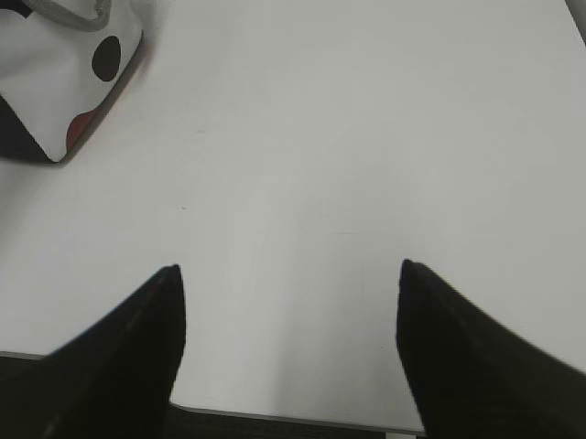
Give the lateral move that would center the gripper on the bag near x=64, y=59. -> 0.199 meters left.
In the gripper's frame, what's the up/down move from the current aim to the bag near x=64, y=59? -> 0.021 meters up.
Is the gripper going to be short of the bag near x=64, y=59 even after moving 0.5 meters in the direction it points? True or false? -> False.
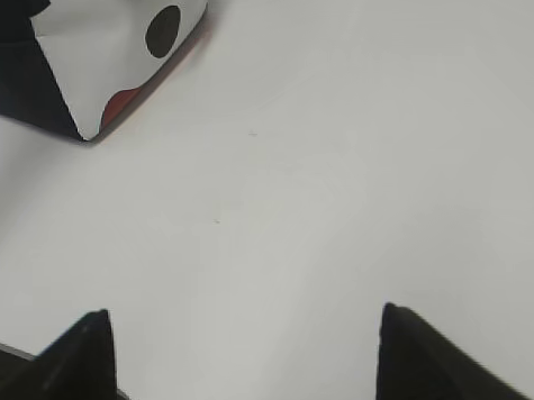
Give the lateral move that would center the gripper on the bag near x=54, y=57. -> 0.134 meters left.
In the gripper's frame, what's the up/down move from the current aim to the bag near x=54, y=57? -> 0.022 meters up.
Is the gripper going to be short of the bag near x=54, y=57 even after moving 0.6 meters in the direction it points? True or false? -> False.
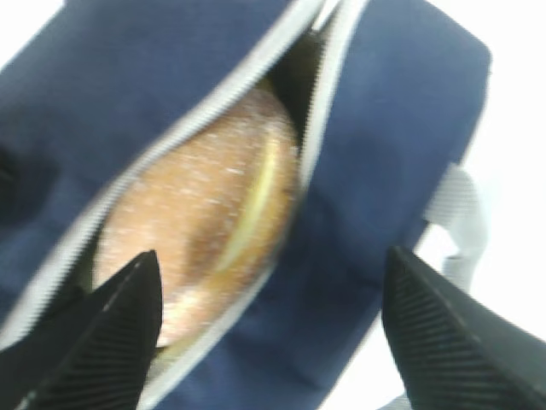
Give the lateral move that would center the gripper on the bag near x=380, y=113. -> 0.039 meters right.
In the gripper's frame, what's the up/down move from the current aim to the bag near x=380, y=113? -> 0.037 meters up.
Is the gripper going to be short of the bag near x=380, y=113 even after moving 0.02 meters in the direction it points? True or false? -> True.
